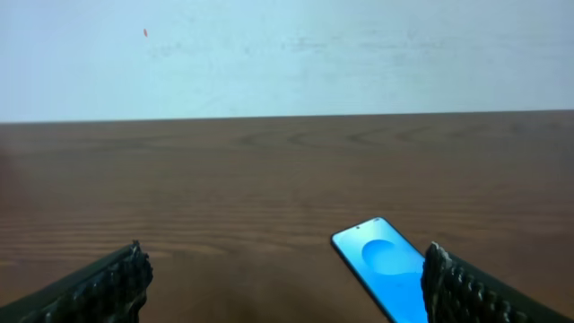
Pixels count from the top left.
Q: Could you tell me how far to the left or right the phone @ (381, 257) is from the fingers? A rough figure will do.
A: right 10 centimetres
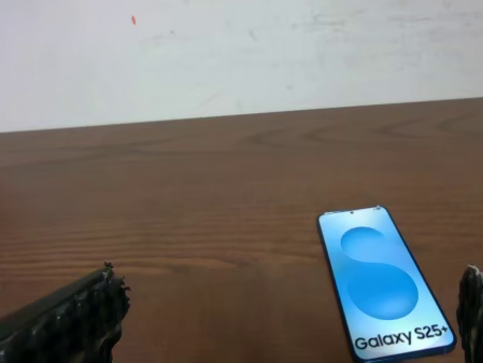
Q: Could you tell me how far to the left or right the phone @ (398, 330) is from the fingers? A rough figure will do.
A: right 8 centimetres
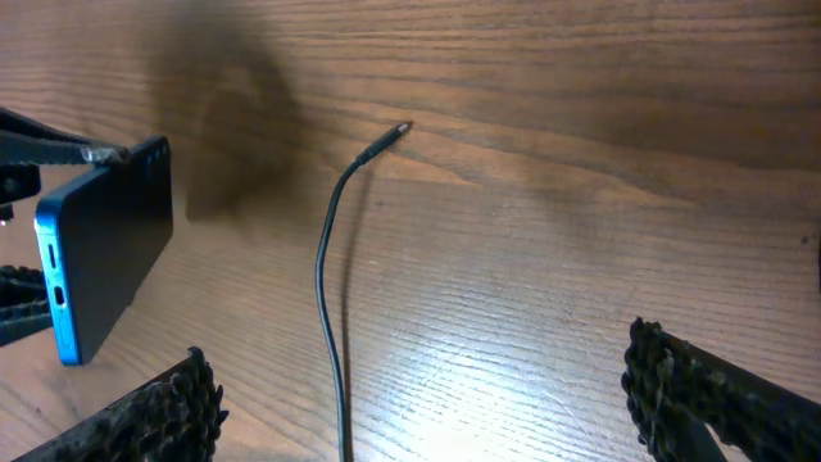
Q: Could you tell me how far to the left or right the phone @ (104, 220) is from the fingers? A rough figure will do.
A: left 14 centimetres
